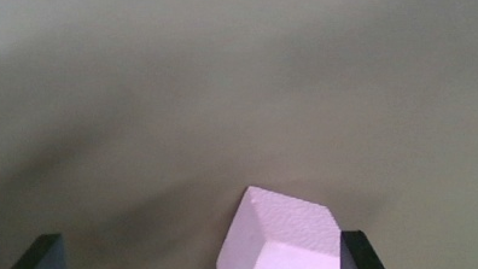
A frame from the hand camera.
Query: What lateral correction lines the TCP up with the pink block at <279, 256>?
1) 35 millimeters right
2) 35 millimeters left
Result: 1
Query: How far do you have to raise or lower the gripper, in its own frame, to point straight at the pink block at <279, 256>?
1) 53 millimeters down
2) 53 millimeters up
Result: 1
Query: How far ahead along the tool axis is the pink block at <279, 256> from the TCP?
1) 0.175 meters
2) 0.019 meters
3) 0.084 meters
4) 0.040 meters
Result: 3
